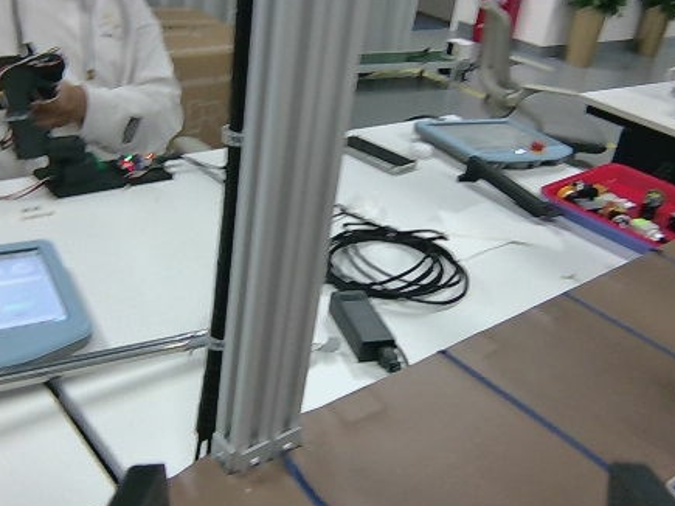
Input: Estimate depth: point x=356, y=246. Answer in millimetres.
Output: roughly 1061 millimetres
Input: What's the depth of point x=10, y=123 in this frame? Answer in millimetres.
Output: roughly 1020 millimetres
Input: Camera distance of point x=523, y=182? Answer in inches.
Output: roughly 54.2 inches
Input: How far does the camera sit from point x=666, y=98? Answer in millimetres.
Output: roughly 2266 millimetres
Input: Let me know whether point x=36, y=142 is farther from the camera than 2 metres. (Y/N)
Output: N
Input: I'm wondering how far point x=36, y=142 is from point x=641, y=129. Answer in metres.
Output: roughly 1.723 metres
